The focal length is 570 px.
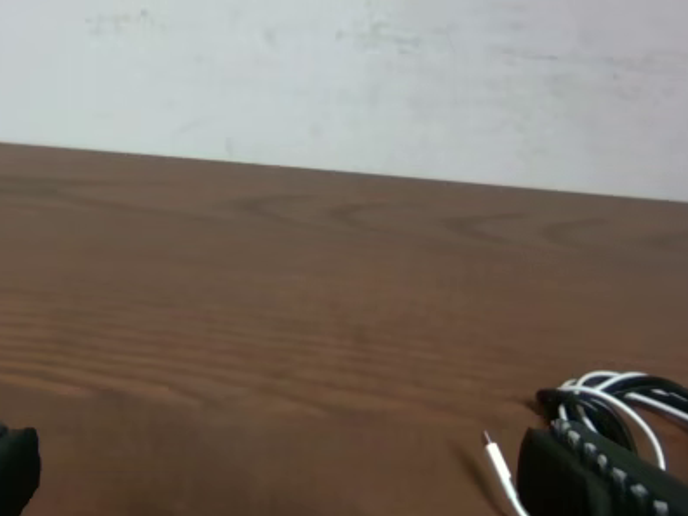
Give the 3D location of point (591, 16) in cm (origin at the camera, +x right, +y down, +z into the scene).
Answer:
(23.2, -22.8, 55.7)

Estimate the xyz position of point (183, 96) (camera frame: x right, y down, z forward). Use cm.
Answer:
(-16.3, -16.3, 55.6)

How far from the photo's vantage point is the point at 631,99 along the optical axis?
60.3 centimetres

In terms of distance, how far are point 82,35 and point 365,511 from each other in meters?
0.49

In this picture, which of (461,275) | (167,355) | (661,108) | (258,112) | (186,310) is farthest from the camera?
(661,108)

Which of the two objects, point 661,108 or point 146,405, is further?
point 661,108

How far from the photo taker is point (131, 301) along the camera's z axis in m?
0.38

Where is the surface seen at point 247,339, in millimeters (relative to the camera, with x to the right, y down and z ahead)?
(-63, 53, 364)

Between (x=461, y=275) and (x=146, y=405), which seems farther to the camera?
(x=461, y=275)

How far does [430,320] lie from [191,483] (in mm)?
207

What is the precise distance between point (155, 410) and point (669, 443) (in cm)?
29.5

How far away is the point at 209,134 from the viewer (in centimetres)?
57.9

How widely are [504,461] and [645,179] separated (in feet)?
1.53

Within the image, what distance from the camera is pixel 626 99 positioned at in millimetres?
603

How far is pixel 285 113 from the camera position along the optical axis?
1.890ft

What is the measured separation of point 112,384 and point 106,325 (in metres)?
0.06

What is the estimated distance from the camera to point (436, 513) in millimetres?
279

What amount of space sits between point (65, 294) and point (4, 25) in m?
0.31

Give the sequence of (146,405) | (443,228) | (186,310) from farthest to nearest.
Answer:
(443,228)
(186,310)
(146,405)

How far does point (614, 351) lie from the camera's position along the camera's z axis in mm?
414

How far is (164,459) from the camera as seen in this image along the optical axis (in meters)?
0.28

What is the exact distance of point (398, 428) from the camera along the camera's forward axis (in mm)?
321

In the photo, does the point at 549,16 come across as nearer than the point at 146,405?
No
